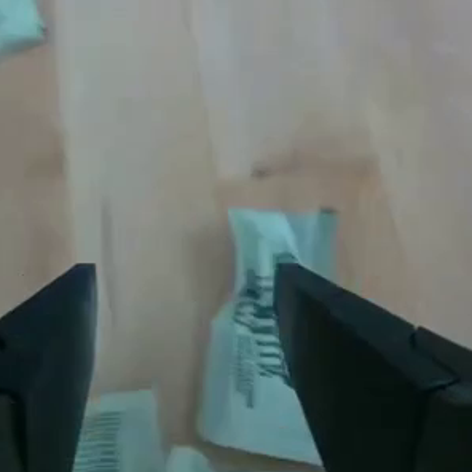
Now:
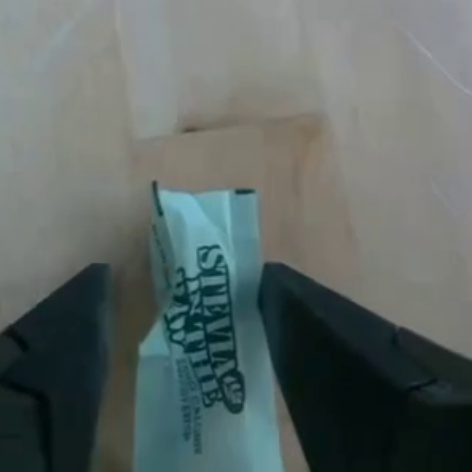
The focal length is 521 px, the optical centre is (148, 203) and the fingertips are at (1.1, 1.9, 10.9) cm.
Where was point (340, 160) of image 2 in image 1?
[389, 192]
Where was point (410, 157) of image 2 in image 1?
[451, 188]
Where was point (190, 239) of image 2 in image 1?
[265, 249]
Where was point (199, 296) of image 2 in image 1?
[270, 290]
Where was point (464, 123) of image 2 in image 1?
out of view
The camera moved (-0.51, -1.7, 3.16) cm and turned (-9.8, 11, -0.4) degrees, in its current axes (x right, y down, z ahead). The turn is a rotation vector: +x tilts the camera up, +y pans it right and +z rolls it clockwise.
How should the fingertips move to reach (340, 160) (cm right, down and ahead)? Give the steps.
Same point in image 1: (389, 192)
Lens distortion: small
With the camera's turn undone = (389, 192) rotated by (9.8, -11, 0.4) degrees = (279, 106)
Parallax in x = 279 - 340 = -61 px
Pixels from centre = 279 - 148 = 131 px
Depth = (focal length * move right - pixels from centre * move ahead) / parallax = (521 * (-0.51) - 131 * 3.16) / (-61) = (-265.71 - 413.96) / (-61) = -679.67 / (-61) = 11.1 cm
Right of the camera = (x - centre x) * depth / focal length = (340 - 148) * 11.1 / 521 = 4.1 cm
Down from the camera = (y - centre y) * depth / focal length = (160 - 203) * 11.1 / 521 = -0.9 cm
From the fingertips = (right, down, depth) - fingertips = (4.1, -0.9, 11.1) - (1.1, 1.9, 10.9) = (3.0, -2.8, 0.2) cm
Between the fingers? no
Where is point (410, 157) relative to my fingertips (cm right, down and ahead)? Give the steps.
Same point in image 1: (451, 188)
Lens distortion: small
With the camera's turn undone = (451, 188) rotated by (9.8, -11, 0.4) degrees = (334, 104)
Parallax in x = 334 - 410 = -76 px
Pixels from centre = 334 - 148 = 186 px
Depth = (focal length * move right - pixels from centre * move ahead) / parallax = (521 * (-0.51) - 186 * 3.16) / (-76) = (-265.71 - 587.76) / (-76) = -853.47 / (-76) = 11.2 cm
Right of the camera = (x - centre x) * depth / focal length = (410 - 148) * 11.2 / 521 = 5.6 cm
Down from the camera = (y - centre y) * depth / focal length = (157 - 203) * 11.2 / 521 = -1.0 cm
From the fingertips = (right, down, depth) - fingertips = (5.6, -1.0, 11.2) - (1.1, 1.9, 10.9) = (4.5, -2.9, 0.3) cm
Between the fingers? no
